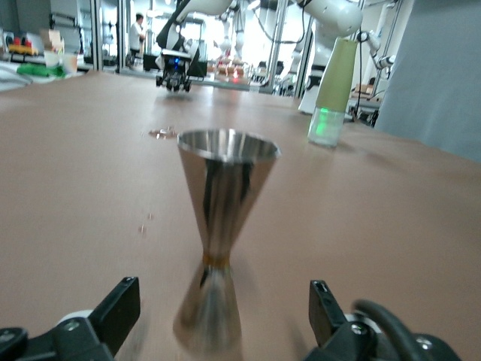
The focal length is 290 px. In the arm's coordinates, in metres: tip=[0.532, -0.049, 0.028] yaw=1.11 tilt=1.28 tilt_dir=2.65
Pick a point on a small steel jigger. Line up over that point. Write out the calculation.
Small steel jigger: at (226, 189)
Spot straight below the gripper: (219, 332)
Gap right in the picture: about -0.005 m, ignoring height (the point only appears right of the landing spot because of the viewpoint)
Gap up in the picture: about 0.019 m
Picture right, in the arm's axes = (cos(yaw), sin(yaw)) = (cos(1.11), sin(1.11)) = (0.445, 0.896)
Picture up, in the arm's axes = (-sin(yaw), cos(yaw)) = (-0.896, 0.445)
Move = gap right * picture right + gap up * picture up = -0.005 * (0.445, 0.896) + 0.019 * (-0.896, 0.445) = (-0.019, 0.004) m
Goal = tip + move = (0.532, -0.049) + (-0.019, 0.004) = (0.513, -0.045) m
Distance to move = sqrt((-0.019)^2 + 0.004^2) = 0.019 m
Already lined up (within 0.02 m)? 0.019 < 0.02, so yes
